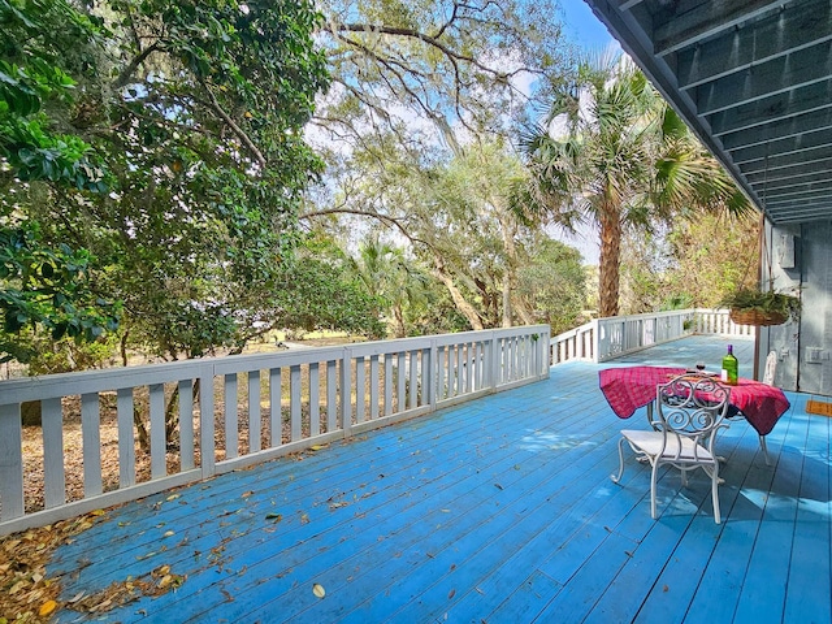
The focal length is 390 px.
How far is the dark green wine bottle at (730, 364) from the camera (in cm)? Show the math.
Endpoints: (729, 344), (729, 385)
True size ≈ 29.1 cm
Size in the image = 385 − 344 = 41 px
Distance = focal length × true size / size in the image = 390 × 29.1 / 41 = 276.8 cm
